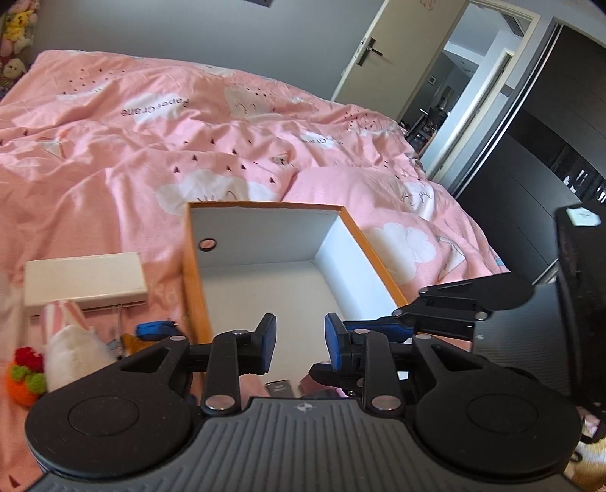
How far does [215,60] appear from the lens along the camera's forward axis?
111.4 centimetres

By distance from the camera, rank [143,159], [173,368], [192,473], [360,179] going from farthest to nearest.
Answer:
[360,179]
[143,159]
[173,368]
[192,473]

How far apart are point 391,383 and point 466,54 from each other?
3560 millimetres

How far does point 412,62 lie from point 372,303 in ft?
5.827

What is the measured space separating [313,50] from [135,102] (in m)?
1.206

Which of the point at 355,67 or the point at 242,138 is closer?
the point at 242,138

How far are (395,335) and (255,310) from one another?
176 mm

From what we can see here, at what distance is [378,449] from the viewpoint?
1.91 inches

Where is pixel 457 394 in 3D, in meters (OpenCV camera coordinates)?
(0.040, 0.033, 0.061)

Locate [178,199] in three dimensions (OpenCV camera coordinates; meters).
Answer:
(-0.182, -0.096, 0.367)

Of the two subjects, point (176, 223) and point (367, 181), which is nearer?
point (176, 223)

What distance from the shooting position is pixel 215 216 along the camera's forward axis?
28.6cm

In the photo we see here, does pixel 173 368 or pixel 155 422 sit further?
pixel 173 368

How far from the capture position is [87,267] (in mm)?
232

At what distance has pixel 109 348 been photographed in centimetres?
21.2

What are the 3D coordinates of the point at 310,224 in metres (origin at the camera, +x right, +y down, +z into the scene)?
(0.006, -0.057, 0.373)

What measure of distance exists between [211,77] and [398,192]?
1.872 feet

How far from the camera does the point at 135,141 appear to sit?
0.405 metres

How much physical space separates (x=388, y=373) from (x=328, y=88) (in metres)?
1.736

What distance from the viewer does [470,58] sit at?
2.034 metres

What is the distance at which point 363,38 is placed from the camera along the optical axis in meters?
1.213

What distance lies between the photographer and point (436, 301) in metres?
0.241

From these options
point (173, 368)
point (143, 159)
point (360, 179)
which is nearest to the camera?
point (173, 368)
